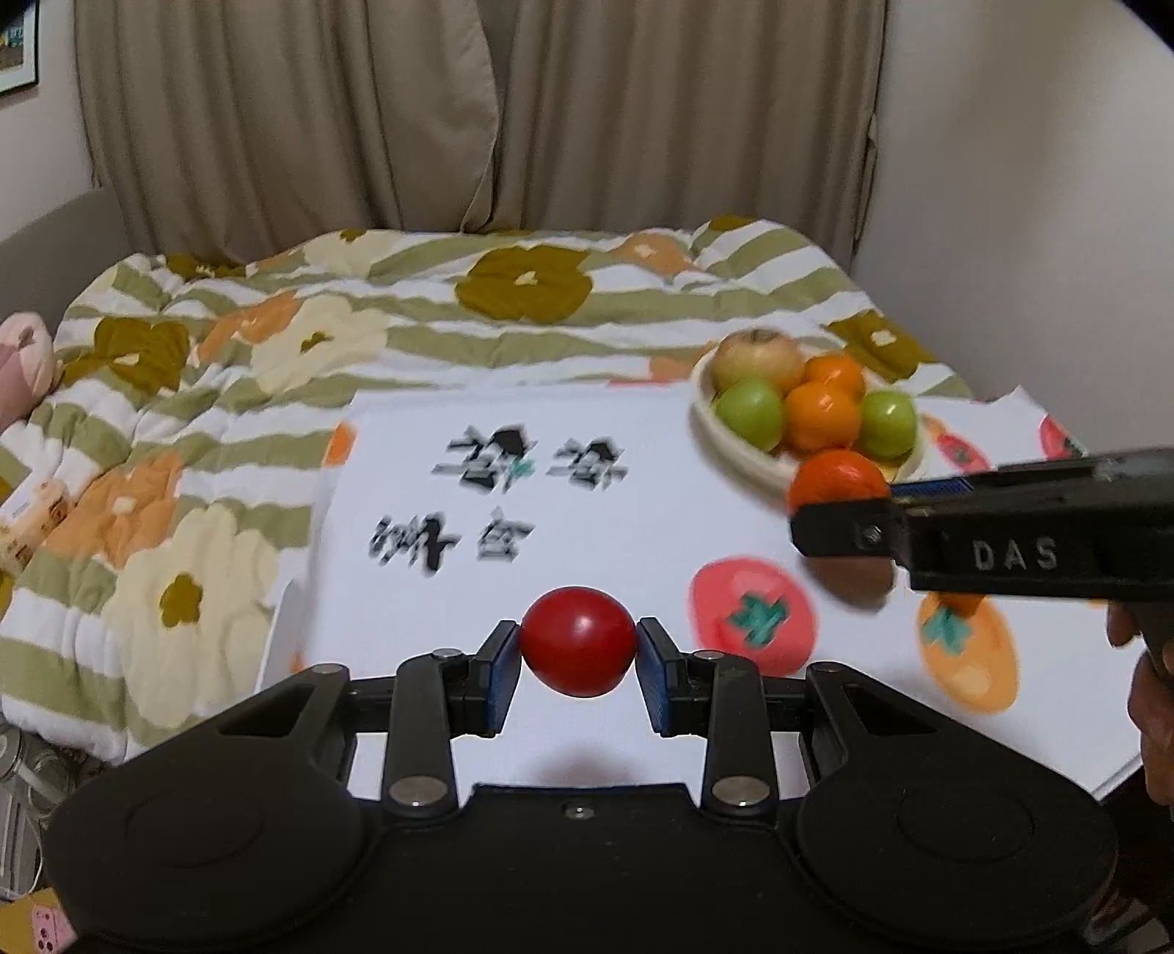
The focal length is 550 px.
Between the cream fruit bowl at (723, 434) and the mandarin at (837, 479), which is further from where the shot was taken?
the cream fruit bowl
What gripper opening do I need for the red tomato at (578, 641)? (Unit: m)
0.030 m
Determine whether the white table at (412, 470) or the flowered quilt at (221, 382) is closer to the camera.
the white table
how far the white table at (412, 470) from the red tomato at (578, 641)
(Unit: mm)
269 mm
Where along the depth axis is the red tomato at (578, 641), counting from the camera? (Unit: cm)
13.3 cm
